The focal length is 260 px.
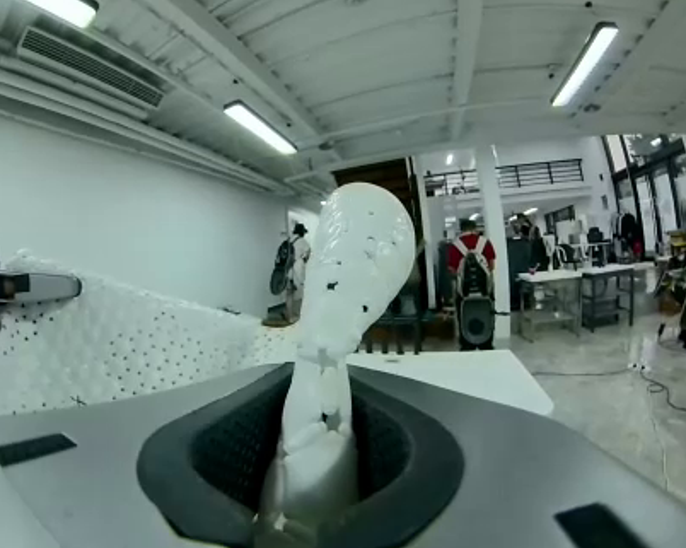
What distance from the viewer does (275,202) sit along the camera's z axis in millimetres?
4635

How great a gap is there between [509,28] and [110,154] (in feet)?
12.497

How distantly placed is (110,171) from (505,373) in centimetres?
353.8

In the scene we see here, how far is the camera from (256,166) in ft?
12.167

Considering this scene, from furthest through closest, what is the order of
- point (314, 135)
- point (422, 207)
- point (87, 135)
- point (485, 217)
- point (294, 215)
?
1. point (294, 215)
2. point (422, 207)
3. point (485, 217)
4. point (314, 135)
5. point (87, 135)

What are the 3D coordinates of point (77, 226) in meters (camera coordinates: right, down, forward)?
(-2.392, -0.347, 1.624)

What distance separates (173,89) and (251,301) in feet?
10.308

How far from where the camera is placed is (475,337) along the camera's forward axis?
2.385m

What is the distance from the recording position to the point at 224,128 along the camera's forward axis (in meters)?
2.559

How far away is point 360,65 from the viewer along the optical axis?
1.822 m

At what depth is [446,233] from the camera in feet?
13.278

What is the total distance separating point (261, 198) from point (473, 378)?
4120 millimetres

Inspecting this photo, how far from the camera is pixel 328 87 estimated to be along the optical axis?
2.107m

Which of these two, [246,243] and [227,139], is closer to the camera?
[227,139]

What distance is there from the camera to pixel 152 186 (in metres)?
2.340

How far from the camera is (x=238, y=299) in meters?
3.714

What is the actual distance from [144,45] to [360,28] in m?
1.629

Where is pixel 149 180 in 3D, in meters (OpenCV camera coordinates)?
(-2.151, -0.995, 2.286)

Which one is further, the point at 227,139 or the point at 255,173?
the point at 255,173

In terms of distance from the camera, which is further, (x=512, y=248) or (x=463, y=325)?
(x=512, y=248)

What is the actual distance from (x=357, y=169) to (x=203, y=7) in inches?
130.69

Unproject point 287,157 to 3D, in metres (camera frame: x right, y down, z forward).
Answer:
(-0.851, -1.802, 3.697)

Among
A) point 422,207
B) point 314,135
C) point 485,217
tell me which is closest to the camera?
point 314,135
